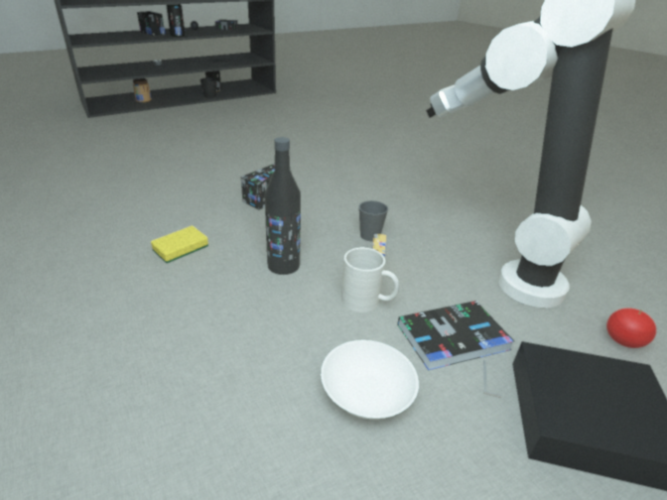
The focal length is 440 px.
Operator: In this image, is the box near (601, 418) over 50 cm away from the camera?
A. Yes
B. No
Robot: A. Yes
Operator: depth of the bowl near (369, 379)
A. 36.4 cm
B. 75.7 cm
Robot: B. 75.7 cm
Operator: Is the mug near (364, 282) further away from the camera than the sponge near (179, 244)?
A. No
B. Yes
Robot: A. No
Operator: How far back from the surface at (490, 343) is the surface at (141, 90) along the optical axis?
A. 56.4 cm
B. 113.8 cm
C. 80.1 cm
Robot: B. 113.8 cm
